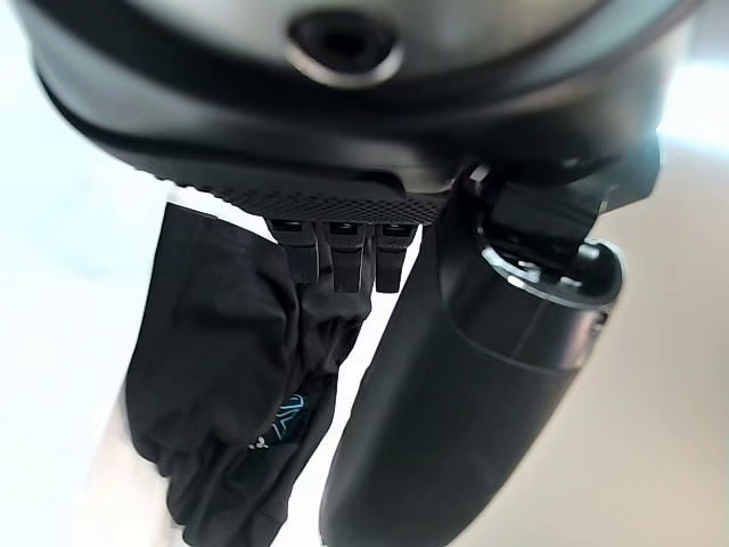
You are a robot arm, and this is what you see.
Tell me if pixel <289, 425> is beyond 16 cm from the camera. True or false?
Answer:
True.
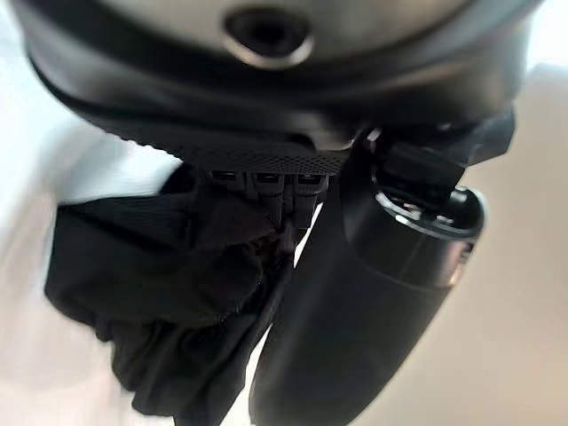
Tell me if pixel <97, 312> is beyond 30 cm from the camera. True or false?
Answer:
False.
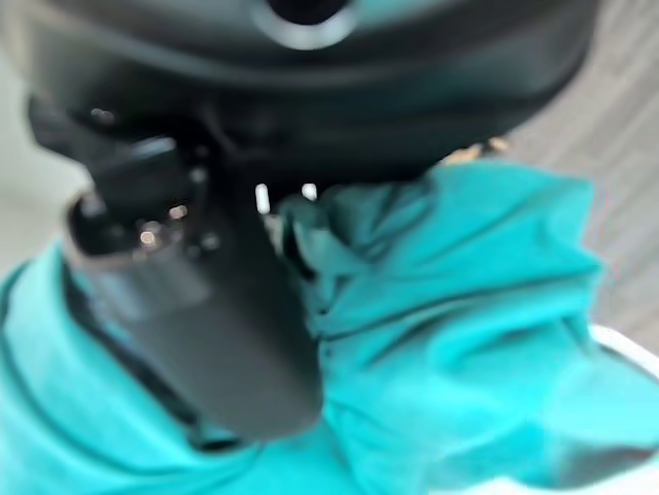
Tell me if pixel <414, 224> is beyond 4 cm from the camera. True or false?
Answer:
True.
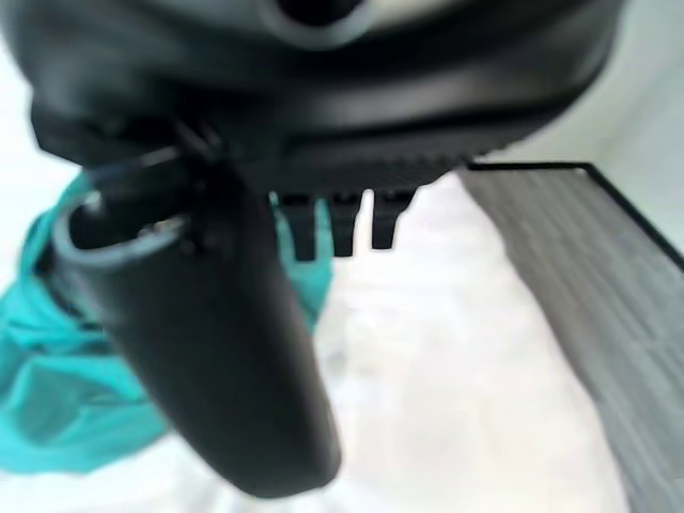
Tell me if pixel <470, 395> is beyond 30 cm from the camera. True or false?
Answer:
False.
